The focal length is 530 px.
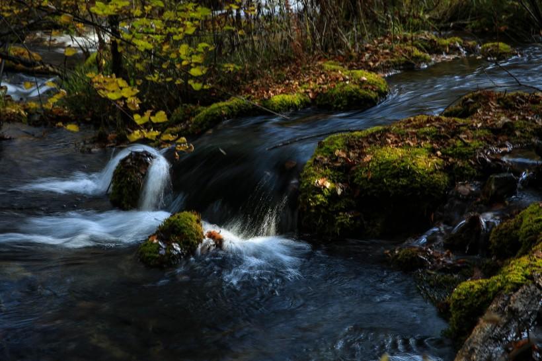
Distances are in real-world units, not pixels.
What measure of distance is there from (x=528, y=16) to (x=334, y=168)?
856cm

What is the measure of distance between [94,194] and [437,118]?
4553 mm

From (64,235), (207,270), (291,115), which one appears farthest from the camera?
(291,115)

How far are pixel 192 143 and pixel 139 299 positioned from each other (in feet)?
13.2

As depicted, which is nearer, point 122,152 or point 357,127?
point 357,127

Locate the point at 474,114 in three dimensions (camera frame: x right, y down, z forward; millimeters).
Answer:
(2287, -745, 5941)

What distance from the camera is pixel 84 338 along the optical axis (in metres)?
3.50

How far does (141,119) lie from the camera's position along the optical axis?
3854mm

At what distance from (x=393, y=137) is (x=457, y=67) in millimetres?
5199

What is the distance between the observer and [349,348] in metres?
3.21

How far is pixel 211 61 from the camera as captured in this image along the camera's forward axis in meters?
10.2

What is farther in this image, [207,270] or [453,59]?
[453,59]

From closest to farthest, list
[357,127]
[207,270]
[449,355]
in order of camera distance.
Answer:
1. [449,355]
2. [207,270]
3. [357,127]

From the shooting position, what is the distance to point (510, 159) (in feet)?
15.6

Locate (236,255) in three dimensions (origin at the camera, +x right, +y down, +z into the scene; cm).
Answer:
(-31, 68, 478)

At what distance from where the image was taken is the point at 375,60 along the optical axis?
414 inches

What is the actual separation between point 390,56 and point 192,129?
4648 mm

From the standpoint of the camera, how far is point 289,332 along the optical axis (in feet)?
11.4

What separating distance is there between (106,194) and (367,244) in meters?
4.00

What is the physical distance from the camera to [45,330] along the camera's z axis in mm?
3637

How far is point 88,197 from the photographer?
7.15 metres

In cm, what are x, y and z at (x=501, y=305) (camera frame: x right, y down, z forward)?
(114, 62, 263)
